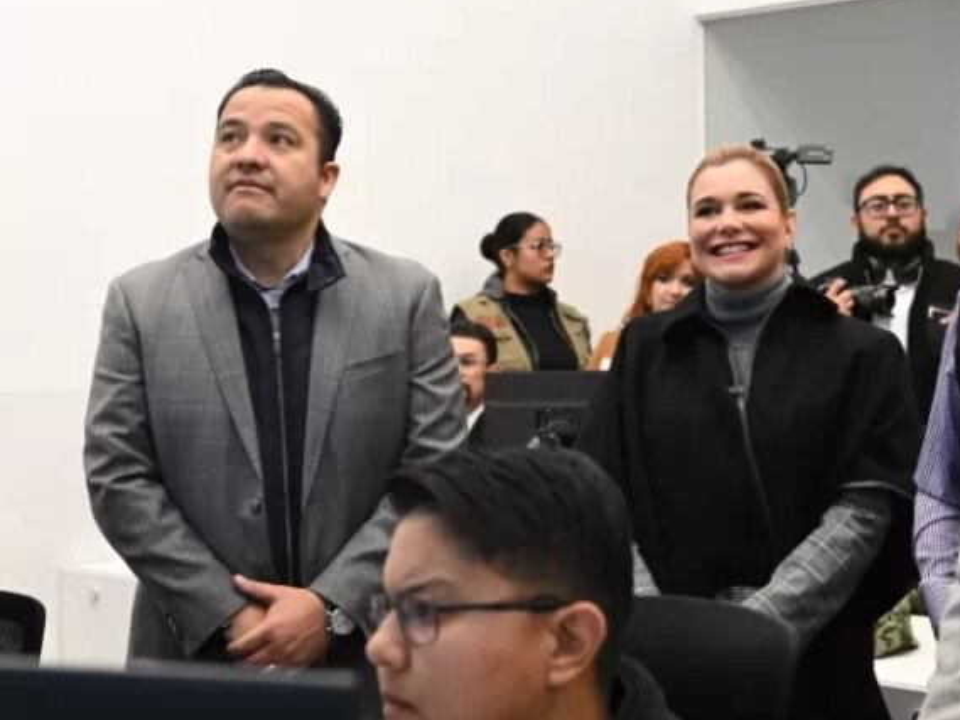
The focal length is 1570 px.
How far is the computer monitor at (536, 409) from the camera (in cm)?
314.5
